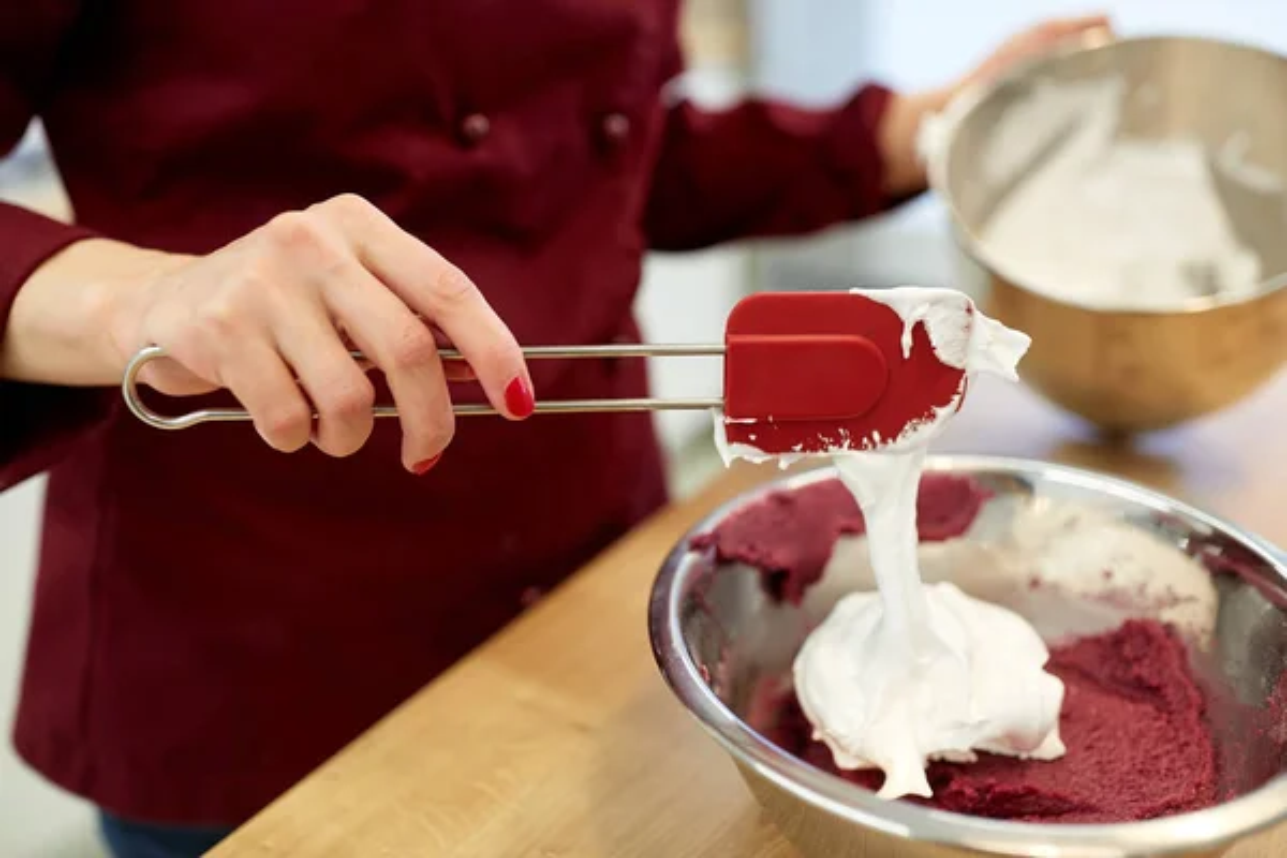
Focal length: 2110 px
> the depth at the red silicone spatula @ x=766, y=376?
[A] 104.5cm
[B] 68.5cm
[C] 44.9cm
[B] 68.5cm
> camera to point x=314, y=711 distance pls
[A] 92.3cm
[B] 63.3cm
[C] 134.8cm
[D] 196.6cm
[A] 92.3cm
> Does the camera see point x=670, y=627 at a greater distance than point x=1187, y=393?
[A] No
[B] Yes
[A] No
